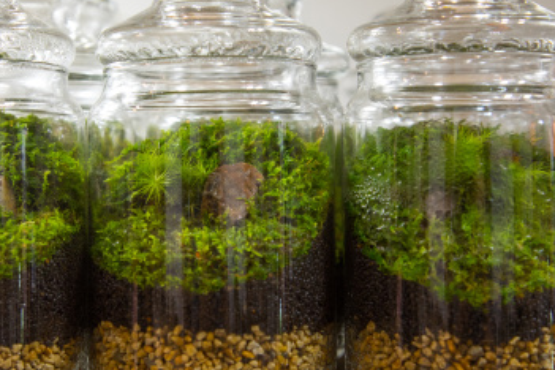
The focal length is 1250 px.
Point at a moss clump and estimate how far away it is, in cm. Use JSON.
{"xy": [467, 211], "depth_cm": 47.0}
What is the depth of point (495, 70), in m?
0.49
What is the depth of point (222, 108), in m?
0.49
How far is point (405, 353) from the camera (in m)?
0.48
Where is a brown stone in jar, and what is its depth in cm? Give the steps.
Location: (231, 190)
Edge pixels: (207, 212), (253, 166)
Size in pixels = sqrt((253 - 207)**2 + (212 - 166)**2) = 65 px
Actual size ~ 2.5 cm
Distance from the camera = focal length * actual size / size in pixels = 1250 * 2.5 / 65 = 48.1 cm
